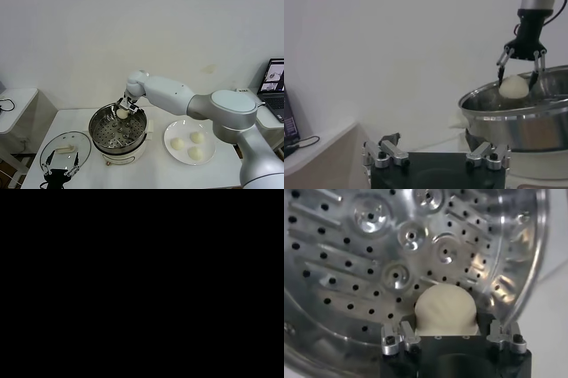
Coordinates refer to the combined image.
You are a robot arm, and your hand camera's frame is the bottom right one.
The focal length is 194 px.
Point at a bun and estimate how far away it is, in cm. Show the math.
Location: (445, 309)
Opposite edges: (415, 309), (476, 309)
Apparent size = 476 − 415 = 61 px
Physical size ≈ 7.2 cm
Distance = focal length × physical size / apparent size = 194 × 7.2 / 61 = 22.9 cm
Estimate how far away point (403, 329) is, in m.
0.17
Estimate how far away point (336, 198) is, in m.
0.19
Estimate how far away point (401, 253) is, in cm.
22.8
